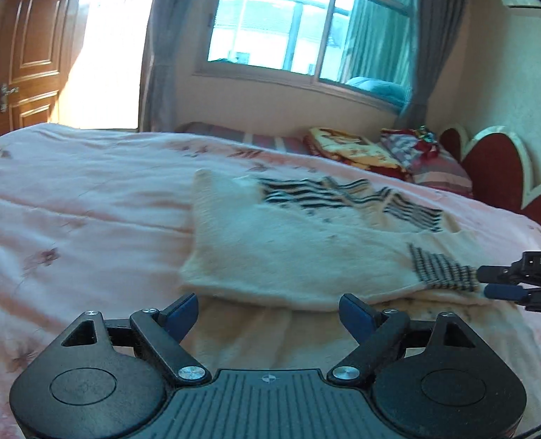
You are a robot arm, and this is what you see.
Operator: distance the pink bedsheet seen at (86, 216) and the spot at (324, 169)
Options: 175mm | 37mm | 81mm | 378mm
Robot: 378mm
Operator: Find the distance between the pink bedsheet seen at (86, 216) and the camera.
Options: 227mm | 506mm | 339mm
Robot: 227mm
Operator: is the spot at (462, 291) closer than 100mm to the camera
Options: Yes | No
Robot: No
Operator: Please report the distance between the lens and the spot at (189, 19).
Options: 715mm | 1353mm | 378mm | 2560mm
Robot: 1353mm
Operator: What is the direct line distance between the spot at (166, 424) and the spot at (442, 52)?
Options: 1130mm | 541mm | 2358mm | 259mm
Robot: 2358mm
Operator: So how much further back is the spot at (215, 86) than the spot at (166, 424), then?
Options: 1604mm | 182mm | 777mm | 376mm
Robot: 1604mm
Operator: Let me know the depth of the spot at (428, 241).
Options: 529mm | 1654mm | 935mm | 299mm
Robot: 299mm
